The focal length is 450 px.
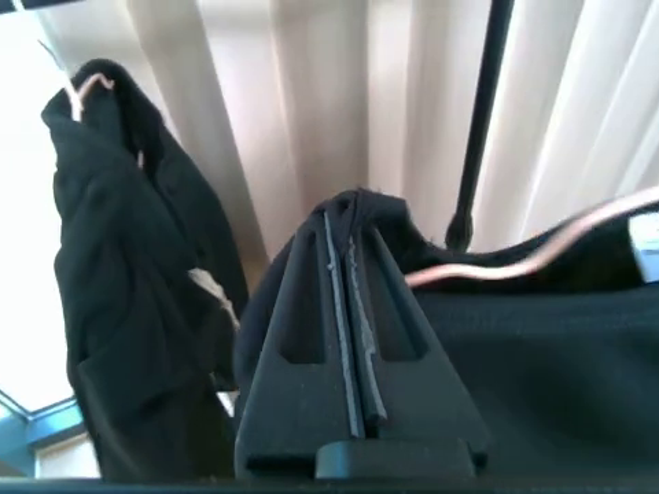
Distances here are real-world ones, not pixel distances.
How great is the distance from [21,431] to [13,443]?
0.05 m

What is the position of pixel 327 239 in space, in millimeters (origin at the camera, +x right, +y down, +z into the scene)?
(-1, -2, 120)

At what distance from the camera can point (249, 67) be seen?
0.60 meters

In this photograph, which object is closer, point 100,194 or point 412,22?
point 100,194

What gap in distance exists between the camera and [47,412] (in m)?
1.24

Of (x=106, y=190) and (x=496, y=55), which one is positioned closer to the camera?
(x=106, y=190)

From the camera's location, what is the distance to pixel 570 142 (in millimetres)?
978

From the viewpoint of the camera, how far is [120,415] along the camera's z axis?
0.29 meters

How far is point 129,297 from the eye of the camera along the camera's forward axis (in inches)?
11.37

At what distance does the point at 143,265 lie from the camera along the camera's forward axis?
0.31 metres

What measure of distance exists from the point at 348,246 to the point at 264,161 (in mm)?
613

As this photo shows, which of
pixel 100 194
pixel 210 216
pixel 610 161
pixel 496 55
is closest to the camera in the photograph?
pixel 100 194

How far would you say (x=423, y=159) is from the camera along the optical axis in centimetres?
84.7

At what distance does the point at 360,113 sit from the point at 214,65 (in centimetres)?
24.7

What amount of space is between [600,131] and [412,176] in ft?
1.50

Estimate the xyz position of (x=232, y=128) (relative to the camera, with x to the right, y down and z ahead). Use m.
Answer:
(-0.140, -0.171, 0.632)

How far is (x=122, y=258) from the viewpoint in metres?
0.29

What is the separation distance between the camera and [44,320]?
997 mm

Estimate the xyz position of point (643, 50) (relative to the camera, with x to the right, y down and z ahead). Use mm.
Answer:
(596, -376, 878)

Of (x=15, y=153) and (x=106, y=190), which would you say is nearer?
(x=106, y=190)

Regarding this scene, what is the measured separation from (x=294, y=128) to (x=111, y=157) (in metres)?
0.43

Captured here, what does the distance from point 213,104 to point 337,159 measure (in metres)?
0.24

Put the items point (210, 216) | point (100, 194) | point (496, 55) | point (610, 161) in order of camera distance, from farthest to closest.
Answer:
1. point (610, 161)
2. point (210, 216)
3. point (496, 55)
4. point (100, 194)
